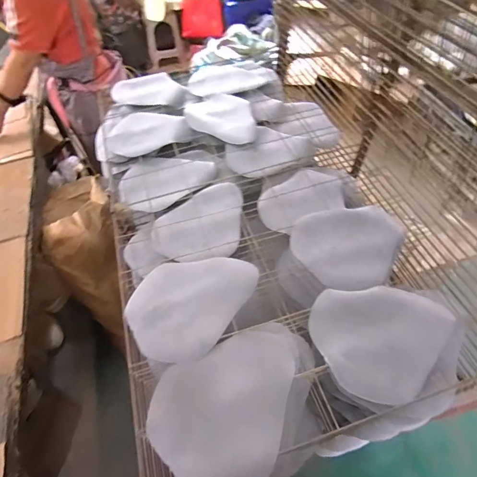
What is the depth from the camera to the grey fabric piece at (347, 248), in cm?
68.2
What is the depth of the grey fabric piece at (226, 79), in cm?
115.8
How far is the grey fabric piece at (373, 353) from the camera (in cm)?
56.6
